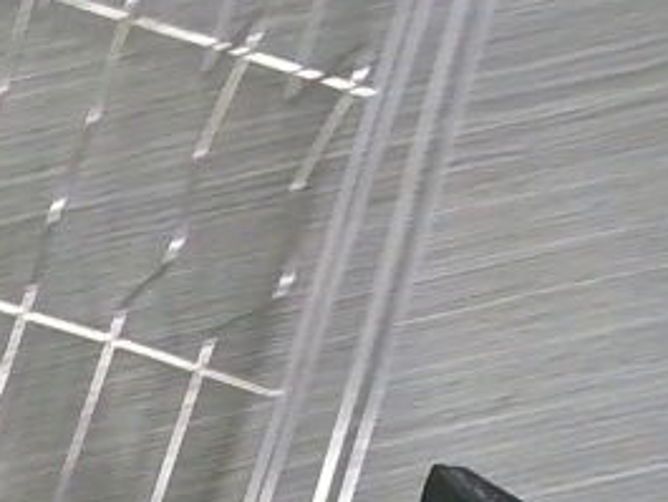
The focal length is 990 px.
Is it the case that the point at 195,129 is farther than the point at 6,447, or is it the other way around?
the point at 195,129

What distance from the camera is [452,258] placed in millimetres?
364

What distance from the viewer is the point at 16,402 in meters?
0.324

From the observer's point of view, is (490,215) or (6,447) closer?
(6,447)

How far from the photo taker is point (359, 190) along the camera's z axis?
0.365 metres

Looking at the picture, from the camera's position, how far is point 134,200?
35.0 centimetres

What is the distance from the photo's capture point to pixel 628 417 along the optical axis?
360 millimetres

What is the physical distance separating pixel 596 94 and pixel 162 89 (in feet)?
0.523

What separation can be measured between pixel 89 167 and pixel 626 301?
0.647 ft

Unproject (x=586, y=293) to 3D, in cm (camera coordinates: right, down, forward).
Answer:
(8.8, 1.6, 36.9)

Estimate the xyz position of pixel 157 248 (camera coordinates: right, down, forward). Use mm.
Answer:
(-62, -1, 347)

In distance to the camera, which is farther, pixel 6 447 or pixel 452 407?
pixel 452 407

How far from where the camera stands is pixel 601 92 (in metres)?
0.391

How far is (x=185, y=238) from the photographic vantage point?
0.350 m

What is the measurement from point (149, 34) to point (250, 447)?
0.155 m

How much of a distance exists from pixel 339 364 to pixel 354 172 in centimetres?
7.0

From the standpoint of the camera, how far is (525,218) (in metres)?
0.373

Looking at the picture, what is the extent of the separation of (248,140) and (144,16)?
0.060 metres

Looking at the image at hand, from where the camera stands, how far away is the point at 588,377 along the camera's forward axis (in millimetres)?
361

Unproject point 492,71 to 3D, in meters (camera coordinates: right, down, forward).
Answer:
(0.056, -0.064, 0.386)

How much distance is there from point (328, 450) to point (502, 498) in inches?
8.37
